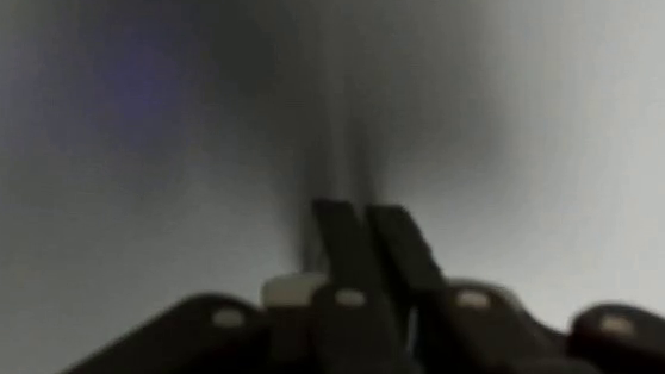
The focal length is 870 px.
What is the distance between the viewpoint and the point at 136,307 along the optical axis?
0.187 metres

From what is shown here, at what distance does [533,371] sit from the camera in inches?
4.25

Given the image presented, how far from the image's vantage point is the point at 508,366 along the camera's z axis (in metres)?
0.110

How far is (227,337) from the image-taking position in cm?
11.5

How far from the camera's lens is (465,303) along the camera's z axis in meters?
0.132

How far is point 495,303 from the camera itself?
13.3cm
